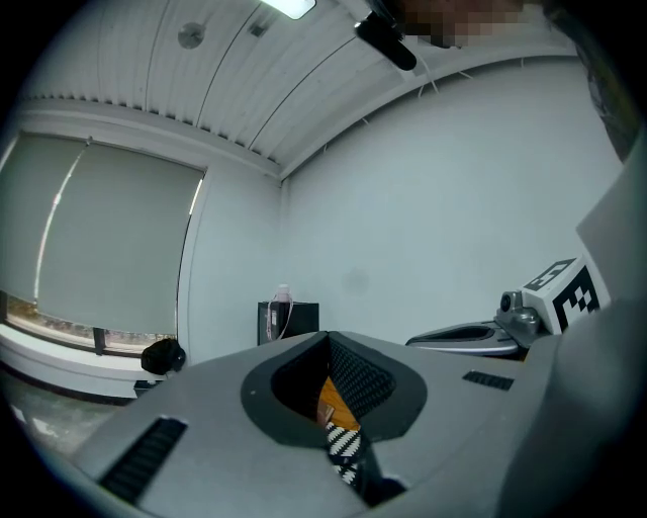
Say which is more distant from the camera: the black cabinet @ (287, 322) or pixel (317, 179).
Of the black cabinet @ (287, 322) and pixel (317, 179), the more remote from the camera is pixel (317, 179).
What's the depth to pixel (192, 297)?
Relative to the camera, pixel (192, 297) sits at a depth of 1.11 m.
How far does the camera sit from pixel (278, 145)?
The distance between the lens and pixel (278, 145) is 1.65 m.
